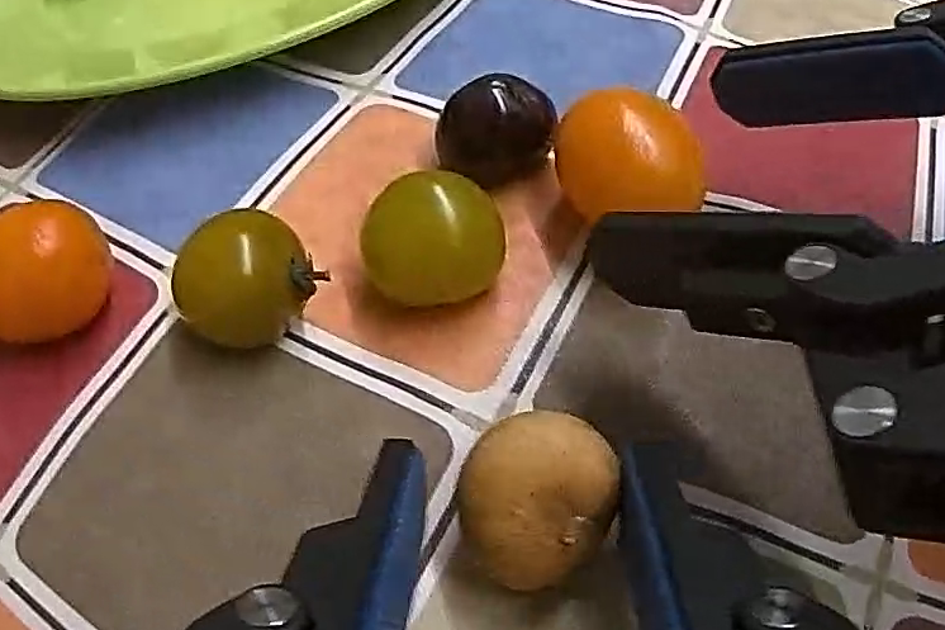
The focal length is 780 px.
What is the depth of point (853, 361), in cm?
9.1
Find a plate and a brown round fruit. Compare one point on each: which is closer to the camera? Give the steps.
Plate: pixel (209, 6), depth ~ 23.3 cm
Brown round fruit: pixel (540, 481), depth ~ 11.0 cm
Compare the depths: 11.0 < 23.3
Answer: brown round fruit
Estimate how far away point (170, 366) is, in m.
0.148
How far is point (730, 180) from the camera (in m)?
0.186
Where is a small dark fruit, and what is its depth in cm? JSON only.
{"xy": [498, 127], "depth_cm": 17.1}
